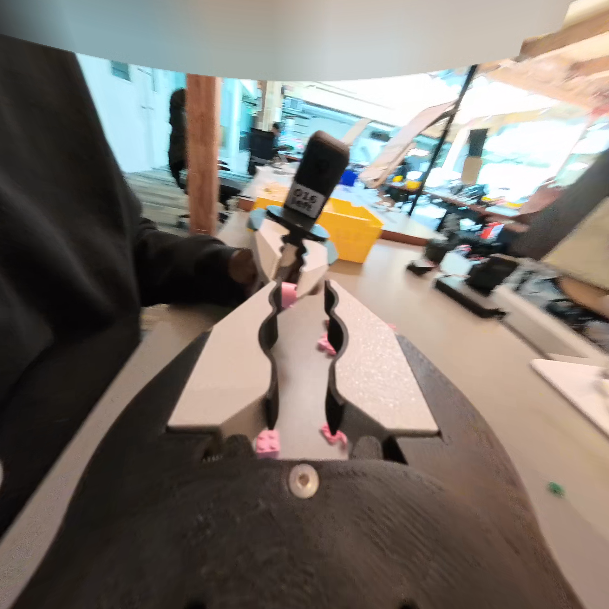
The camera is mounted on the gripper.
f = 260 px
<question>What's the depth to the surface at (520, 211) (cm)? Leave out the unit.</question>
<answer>199.4</answer>
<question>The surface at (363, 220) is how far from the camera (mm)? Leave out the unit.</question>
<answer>542</answer>
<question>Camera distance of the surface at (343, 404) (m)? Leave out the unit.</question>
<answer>0.070</answer>
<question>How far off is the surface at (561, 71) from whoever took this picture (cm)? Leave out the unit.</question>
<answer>467.0</answer>
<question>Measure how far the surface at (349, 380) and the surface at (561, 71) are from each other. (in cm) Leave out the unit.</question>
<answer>783.9</answer>
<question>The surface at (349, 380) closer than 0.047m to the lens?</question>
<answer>no</answer>
